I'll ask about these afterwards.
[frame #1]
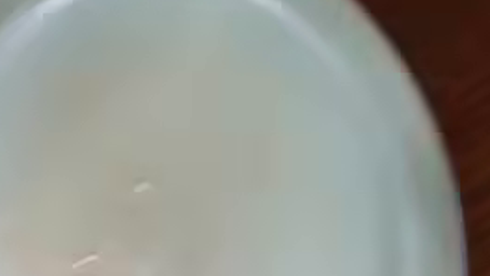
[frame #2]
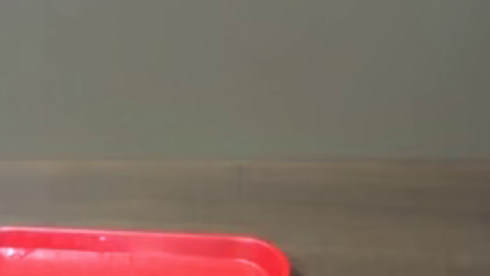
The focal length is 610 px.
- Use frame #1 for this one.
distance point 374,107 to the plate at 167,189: 66 millimetres
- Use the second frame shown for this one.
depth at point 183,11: 599 millimetres
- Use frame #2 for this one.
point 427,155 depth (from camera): 611 millimetres
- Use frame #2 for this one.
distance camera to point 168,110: 643 millimetres
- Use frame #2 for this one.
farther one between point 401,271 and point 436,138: point 436,138
